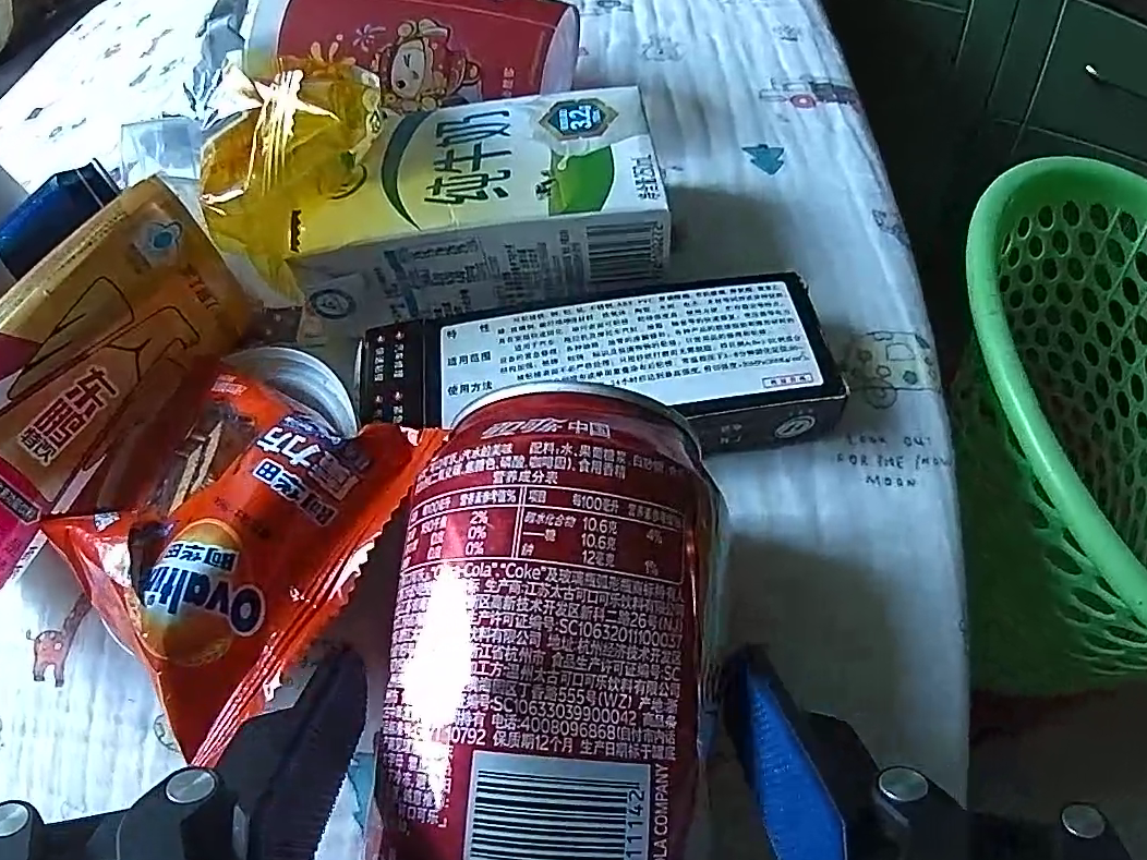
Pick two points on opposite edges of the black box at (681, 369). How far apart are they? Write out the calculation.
True size: about 10.5 cm
Endpoints: (422, 396), (830, 354)
Size in the image = sqrt((830 - 422)^2 + (396 - 354)^2) = 410 px
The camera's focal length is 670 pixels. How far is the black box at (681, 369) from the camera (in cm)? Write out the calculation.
Depth = focal length * true size / size in the image = 670 * 10.5 / 410 = 17.2 cm
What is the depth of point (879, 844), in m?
0.066
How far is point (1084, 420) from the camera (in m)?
0.346
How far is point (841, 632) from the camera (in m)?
0.147
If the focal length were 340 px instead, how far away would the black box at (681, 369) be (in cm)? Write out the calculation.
Depth = focal length * true size / size in the image = 340 * 10.5 / 410 = 8.7 cm
